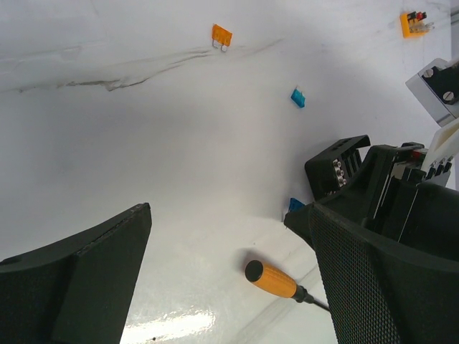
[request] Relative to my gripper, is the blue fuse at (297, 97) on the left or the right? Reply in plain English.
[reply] Right, that's it.
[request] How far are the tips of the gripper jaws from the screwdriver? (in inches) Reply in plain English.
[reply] 4.8 in, roughly.
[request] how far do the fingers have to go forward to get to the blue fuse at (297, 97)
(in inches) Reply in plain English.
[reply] 6.8 in ahead.
